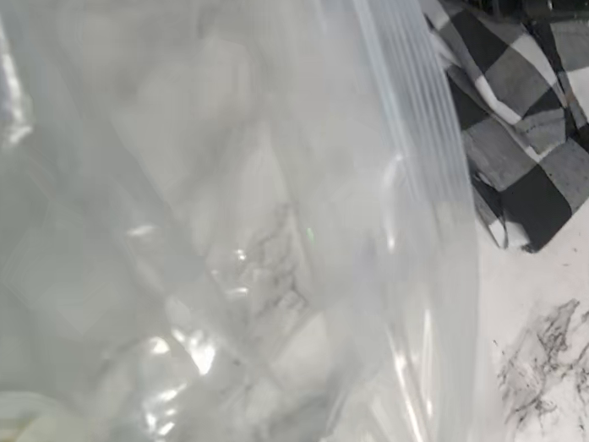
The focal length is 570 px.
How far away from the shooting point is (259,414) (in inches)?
10.44

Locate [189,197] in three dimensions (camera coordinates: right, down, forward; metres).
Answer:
(-0.045, -0.011, 0.285)

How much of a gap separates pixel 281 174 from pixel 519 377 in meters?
0.164

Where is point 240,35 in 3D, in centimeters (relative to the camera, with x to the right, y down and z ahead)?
(-2.5, -9.3, 31.4)

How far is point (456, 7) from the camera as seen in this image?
1.058 ft

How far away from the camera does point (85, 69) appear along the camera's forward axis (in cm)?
29.1

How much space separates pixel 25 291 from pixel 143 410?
0.065m

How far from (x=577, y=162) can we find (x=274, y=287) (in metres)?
0.200

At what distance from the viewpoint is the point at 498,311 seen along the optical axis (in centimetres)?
30.2

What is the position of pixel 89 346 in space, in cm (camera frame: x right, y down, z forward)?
(-8.0, 4.8, 26.0)

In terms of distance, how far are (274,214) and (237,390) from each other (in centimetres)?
8.0

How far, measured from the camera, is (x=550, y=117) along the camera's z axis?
1.065 feet

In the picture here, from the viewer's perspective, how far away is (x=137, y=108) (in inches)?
11.45

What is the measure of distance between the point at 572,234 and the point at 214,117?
0.221 meters

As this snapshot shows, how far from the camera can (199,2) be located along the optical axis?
1.031 ft

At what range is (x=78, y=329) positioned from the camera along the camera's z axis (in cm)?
26.1

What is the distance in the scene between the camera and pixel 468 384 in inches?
11.27
